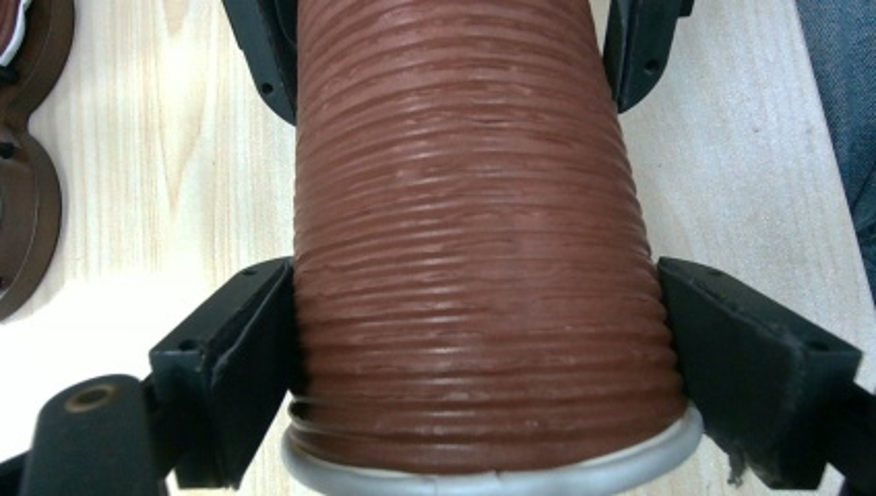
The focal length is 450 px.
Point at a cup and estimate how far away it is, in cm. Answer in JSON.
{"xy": [465, 207], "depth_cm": 6.5}
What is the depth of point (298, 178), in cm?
8.5
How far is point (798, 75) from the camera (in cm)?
15.2
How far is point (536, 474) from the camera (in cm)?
5.8
